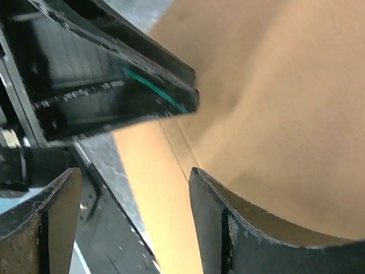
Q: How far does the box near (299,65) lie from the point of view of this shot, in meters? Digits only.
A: 0.152
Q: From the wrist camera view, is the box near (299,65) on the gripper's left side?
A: no
